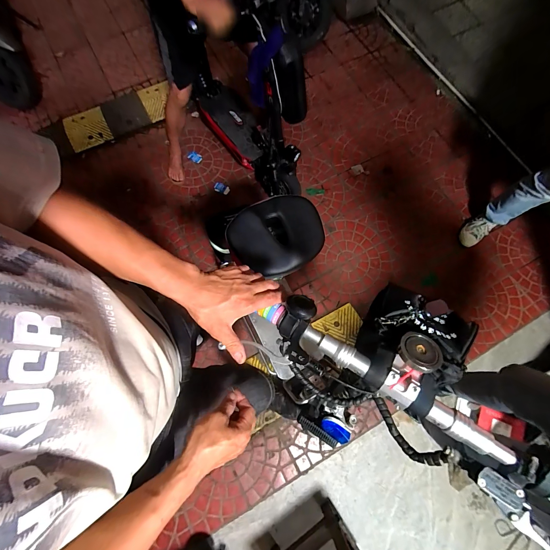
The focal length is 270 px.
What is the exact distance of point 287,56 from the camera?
93.5 cm

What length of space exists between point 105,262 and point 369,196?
1.54m

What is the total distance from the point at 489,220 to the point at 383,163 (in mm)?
676

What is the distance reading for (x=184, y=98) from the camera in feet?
4.06

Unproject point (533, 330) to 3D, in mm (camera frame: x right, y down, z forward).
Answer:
(1339, 286, 1371)

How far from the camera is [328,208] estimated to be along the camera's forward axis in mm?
1567

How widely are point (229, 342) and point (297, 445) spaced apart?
105.4 centimetres

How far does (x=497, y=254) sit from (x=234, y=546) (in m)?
1.94

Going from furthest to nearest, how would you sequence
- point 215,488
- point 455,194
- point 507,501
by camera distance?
point 455,194, point 215,488, point 507,501

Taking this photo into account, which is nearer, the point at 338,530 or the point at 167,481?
the point at 167,481

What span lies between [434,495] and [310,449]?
589mm

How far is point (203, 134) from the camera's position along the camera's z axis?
1.71 metres

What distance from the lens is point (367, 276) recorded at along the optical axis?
1.46 metres

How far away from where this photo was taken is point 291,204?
0.73m

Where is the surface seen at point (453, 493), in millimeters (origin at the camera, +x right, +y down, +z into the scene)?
(810, 992, 1204)

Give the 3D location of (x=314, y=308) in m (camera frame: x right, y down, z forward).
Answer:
(0.062, 0.053, 0.425)

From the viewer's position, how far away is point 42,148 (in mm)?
288

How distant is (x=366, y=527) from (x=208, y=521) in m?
0.68

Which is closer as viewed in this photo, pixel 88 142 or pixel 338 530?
pixel 338 530

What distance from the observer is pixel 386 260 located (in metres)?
1.50

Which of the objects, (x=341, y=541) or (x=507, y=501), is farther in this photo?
(x=341, y=541)

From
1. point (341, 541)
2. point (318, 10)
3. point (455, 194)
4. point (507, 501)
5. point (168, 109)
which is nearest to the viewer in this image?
point (507, 501)

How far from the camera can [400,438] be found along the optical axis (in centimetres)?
42.8
